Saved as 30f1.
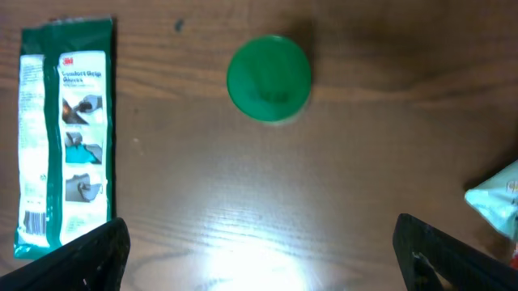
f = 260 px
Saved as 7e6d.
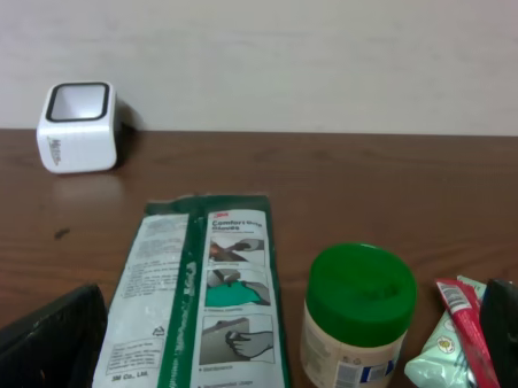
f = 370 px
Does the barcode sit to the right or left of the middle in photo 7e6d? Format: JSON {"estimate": "right"}
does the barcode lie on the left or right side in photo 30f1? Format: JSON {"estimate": "left"}
